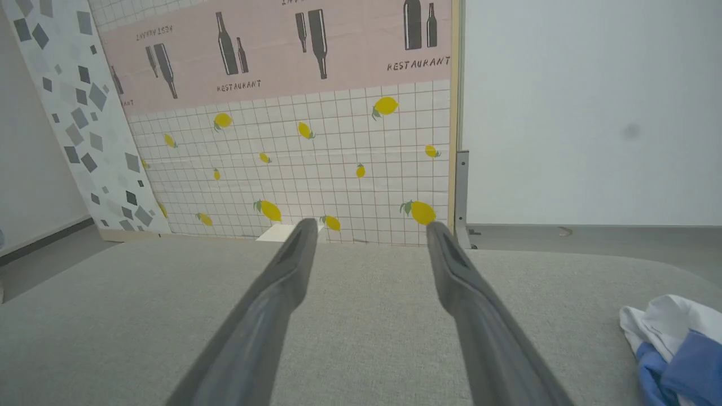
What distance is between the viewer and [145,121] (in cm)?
108.8

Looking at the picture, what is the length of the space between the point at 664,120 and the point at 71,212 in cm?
292.4

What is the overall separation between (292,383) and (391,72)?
79.5 centimetres

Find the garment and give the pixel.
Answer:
(673, 344)

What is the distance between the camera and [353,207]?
3.302 feet

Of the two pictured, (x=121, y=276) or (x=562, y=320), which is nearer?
(x=562, y=320)

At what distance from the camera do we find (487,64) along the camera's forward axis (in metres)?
0.895

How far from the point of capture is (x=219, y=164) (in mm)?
1083

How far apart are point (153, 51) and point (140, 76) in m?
0.122

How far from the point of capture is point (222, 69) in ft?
3.038

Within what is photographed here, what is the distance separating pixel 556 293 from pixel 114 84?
152.1 centimetres

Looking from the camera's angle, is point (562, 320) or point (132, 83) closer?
point (562, 320)

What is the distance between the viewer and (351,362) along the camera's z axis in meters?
0.256

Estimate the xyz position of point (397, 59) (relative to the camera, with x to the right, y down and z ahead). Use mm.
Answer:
(102, -410, 791)

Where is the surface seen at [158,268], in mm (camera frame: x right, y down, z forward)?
(-348, 112, 465)

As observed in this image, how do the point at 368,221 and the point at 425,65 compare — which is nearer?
the point at 425,65

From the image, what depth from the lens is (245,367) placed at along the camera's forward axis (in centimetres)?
5.9

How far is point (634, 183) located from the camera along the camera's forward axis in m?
0.912
